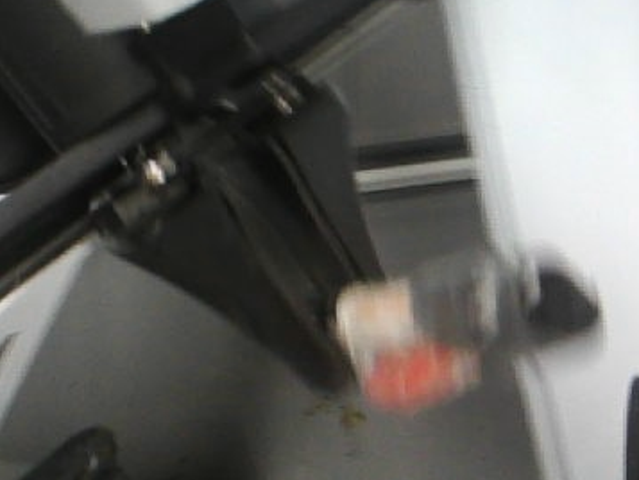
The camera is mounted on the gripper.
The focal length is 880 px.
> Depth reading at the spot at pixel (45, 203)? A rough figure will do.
Maybe 192 mm.
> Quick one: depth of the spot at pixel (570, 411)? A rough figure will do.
The camera is 470 mm from the spot at pixel (570, 411).
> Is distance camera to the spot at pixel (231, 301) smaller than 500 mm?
yes
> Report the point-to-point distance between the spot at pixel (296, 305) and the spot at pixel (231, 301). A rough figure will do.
Roughly 16 mm.
